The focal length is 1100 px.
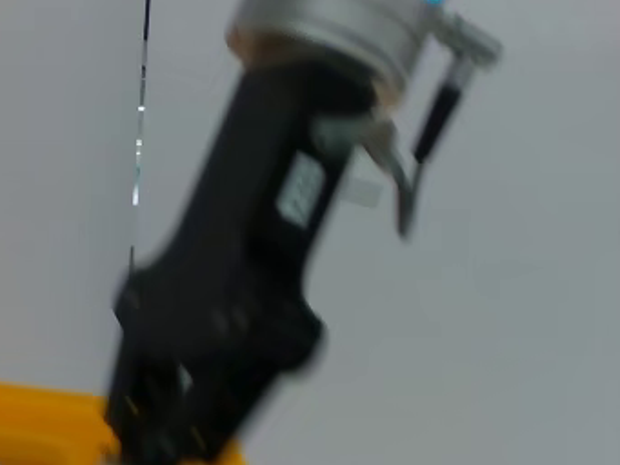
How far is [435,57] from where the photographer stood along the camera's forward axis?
857 mm

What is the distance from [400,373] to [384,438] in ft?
0.172

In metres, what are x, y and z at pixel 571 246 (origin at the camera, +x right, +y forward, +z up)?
(0.186, 0.821, -0.011)

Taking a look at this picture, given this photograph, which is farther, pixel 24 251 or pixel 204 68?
pixel 204 68

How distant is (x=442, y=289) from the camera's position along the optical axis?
0.844 m

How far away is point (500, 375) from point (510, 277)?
73 mm

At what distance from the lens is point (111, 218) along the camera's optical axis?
897mm

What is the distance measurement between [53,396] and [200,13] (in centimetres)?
42.6

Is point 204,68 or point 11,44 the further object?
point 204,68

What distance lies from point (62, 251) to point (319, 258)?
0.200 meters

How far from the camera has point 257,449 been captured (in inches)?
34.68

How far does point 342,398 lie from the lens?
0.863 meters

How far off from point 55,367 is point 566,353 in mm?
378

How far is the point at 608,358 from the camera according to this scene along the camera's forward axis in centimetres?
81.1

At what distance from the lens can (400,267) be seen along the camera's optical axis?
0.854 meters

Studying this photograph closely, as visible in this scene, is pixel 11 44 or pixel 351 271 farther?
pixel 351 271

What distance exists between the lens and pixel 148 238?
917mm

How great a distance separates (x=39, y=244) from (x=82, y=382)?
0.127m

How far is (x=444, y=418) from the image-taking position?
84.0cm

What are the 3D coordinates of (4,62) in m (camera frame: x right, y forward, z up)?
(-0.212, 0.767, 0.119)

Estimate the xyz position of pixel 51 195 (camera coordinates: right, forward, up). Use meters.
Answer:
(-0.193, 0.820, 0.029)
